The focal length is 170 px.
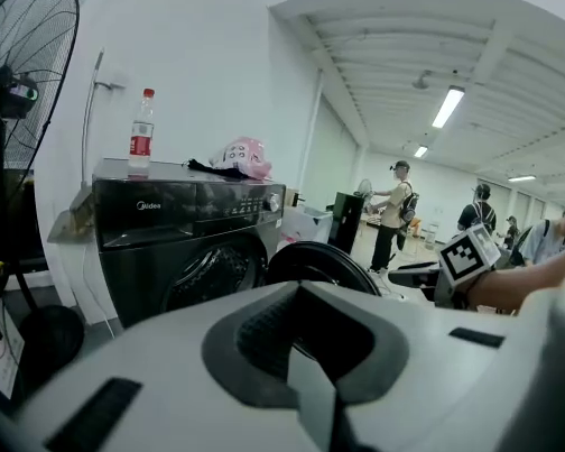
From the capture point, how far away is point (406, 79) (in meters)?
1.463

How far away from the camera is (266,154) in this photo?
1.528 meters

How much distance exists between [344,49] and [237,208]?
2465 mm

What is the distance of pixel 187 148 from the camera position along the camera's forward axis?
93.7cm

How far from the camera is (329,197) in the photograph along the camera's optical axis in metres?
3.647

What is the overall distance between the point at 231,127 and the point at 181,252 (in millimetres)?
1105

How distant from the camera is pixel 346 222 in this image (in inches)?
106.32

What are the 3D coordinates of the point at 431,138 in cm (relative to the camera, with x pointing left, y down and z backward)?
(-363.8, -205.0, -288.7)

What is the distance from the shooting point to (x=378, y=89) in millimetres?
1971

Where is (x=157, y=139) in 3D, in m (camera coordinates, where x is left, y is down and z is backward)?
(0.722, -0.462, -0.771)

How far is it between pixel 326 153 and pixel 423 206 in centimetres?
343.2

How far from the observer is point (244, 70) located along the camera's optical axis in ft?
3.204

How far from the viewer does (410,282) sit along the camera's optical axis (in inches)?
10.68

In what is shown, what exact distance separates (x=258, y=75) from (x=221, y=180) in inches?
50.83

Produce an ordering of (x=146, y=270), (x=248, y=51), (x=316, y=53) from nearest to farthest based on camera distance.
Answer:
(x=146, y=270) < (x=248, y=51) < (x=316, y=53)

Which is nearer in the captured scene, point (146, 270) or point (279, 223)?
point (146, 270)

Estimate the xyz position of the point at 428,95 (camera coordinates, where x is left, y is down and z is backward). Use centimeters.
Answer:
(-225.7, -195.5, -157.8)

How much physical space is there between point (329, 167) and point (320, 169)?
18.11 inches

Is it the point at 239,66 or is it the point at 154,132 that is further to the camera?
the point at 239,66

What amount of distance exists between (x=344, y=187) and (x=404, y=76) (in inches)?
125.79

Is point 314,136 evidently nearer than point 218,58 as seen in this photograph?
No

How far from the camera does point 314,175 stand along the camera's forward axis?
272.5 centimetres

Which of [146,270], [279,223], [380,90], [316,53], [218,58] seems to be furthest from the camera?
[380,90]
